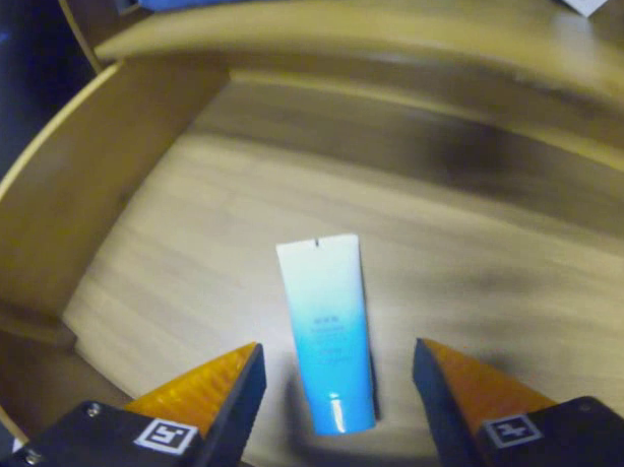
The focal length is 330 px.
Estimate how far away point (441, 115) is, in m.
0.27
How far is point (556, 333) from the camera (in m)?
0.17
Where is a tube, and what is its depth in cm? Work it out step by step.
Location: (321, 259)
Endpoints: (294, 341), (366, 331)
Apparent size = sqrt((366 - 294)^2 + (341 - 331)^2) = 73 px
Real size ≈ 3.9 cm
Distance = focal length * real size / apparent size = 330 * 3.9 / 73 = 17.6 cm
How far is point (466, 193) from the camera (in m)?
0.22
